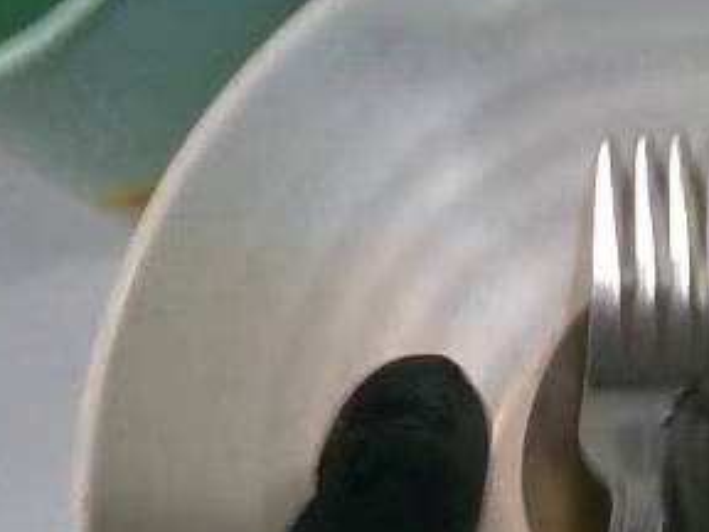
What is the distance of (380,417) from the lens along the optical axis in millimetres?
87

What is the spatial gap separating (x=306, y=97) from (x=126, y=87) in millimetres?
46

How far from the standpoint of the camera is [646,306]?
15.9cm

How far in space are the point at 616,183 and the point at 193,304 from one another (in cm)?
7.3

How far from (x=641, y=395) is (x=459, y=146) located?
5.4 centimetres

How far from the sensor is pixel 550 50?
16.5cm

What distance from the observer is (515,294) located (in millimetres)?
181

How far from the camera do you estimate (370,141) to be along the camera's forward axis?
17.2 cm

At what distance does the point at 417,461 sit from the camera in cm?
8.0

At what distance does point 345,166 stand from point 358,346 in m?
0.032

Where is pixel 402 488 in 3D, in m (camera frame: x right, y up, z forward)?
(0.004, -0.017, 0.076)

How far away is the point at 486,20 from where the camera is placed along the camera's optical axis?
0.162 meters

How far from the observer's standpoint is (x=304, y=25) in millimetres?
157

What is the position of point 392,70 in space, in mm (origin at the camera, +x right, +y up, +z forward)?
(7, 32, 165)

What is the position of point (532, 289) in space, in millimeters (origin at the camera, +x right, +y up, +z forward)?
(33, -4, 180)

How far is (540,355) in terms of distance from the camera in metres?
0.178
